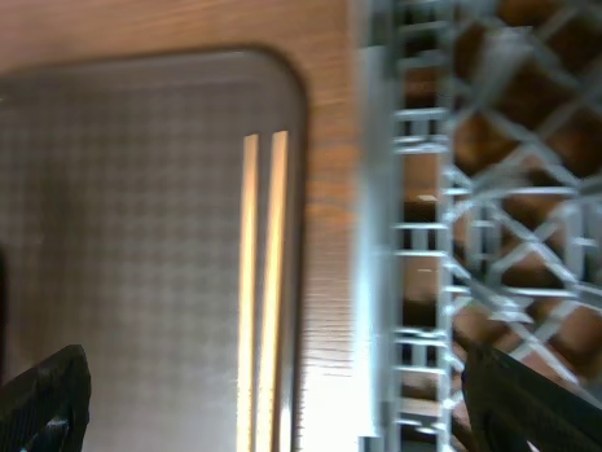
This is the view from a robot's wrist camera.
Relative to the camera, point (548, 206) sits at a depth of 23.6cm.
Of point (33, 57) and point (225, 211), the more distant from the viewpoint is point (33, 57).
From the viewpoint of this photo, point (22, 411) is 6.8cm away.
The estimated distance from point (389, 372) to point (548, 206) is 12.6cm.
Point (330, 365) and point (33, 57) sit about 34.1cm from each other.
